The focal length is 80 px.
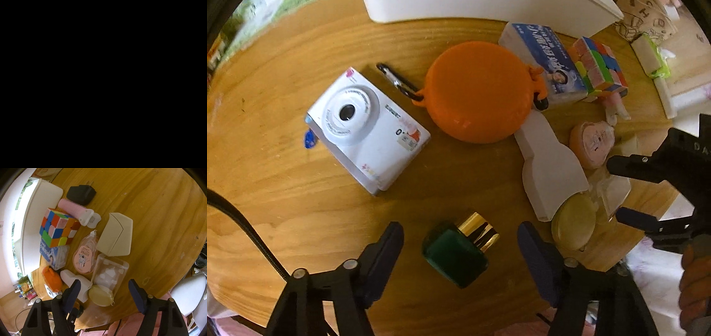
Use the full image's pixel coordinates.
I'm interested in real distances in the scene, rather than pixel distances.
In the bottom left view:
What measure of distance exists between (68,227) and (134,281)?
0.410 feet

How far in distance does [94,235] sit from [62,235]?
52 millimetres

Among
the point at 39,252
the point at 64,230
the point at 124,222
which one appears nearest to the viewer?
the point at 124,222

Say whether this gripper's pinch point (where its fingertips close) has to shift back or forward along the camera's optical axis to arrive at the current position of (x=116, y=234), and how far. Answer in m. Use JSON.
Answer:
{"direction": "back", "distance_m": 0.039}

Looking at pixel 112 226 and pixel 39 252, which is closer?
pixel 112 226

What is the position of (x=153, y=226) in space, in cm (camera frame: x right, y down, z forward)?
(7.0, -4.8, 9.2)

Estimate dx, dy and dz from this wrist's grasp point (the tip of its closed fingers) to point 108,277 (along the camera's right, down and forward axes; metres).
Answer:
(0.006, -0.004, 0.007)

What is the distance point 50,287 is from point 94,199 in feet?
0.689

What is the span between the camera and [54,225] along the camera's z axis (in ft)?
0.288

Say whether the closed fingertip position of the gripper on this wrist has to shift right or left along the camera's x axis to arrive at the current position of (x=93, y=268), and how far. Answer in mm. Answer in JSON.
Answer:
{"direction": "left", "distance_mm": 20}

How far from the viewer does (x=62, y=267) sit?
0.516 ft

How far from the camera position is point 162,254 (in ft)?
0.319

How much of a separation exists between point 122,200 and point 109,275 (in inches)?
4.97

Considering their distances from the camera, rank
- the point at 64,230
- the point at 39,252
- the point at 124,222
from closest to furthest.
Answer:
the point at 124,222 → the point at 64,230 → the point at 39,252

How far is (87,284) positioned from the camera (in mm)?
141

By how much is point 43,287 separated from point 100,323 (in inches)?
12.01

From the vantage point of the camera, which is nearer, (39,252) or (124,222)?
(124,222)

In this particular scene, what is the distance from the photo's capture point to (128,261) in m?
0.119

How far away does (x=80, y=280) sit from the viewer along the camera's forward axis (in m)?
0.144

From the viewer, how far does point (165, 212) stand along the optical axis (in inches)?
3.05

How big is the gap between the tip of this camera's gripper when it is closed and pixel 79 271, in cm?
5.0

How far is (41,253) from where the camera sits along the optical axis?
151 mm

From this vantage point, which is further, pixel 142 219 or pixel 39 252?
pixel 39 252

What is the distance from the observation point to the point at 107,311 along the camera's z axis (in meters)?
0.164

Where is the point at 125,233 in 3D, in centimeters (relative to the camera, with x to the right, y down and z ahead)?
(2.4, -3.0, 8.6)

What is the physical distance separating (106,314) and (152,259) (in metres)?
0.169

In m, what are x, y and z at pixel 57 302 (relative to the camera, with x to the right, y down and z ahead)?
(-0.048, 0.043, 0.060)
